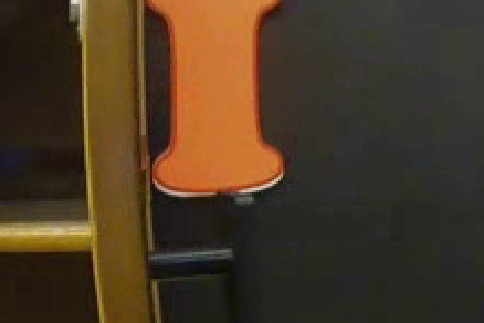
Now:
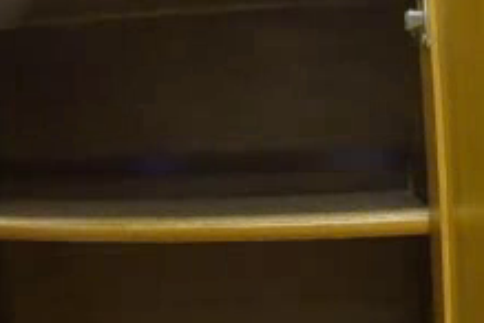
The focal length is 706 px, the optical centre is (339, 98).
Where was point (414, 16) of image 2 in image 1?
[74, 5]
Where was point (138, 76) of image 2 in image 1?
out of view
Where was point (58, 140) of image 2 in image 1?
out of view
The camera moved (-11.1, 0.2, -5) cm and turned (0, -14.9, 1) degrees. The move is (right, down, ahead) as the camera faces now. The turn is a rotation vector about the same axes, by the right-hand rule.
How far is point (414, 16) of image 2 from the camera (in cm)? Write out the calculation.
Same point in image 1: (74, 5)
Lens distortion: too large to triangulate
Depth by eye ≈ 52.4 cm
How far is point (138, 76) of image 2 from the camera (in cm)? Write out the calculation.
Same point in image 1: out of view, so can't triangulate
Depth by eye ≈ 85.8 cm
